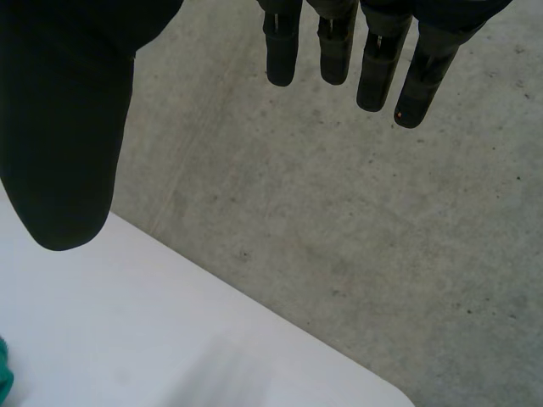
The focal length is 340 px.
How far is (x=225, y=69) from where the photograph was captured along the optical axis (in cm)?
67.7

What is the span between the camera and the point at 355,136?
64.1 cm

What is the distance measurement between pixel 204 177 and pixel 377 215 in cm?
36.0

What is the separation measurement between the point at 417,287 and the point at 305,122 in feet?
1.277

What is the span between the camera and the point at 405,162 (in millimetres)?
627

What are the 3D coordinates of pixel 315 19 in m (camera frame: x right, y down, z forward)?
(0.089, -0.347, 0.633)

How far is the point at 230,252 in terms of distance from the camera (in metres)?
0.718

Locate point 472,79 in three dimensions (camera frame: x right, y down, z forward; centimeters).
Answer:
(36.1, -21.6, 58.7)

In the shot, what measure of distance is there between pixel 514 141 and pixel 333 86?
1.100ft

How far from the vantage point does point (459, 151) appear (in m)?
0.606

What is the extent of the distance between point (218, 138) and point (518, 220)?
23.17 inches

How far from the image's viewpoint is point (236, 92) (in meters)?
0.678

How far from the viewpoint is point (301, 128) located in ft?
2.163

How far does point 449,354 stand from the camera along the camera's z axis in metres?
0.650
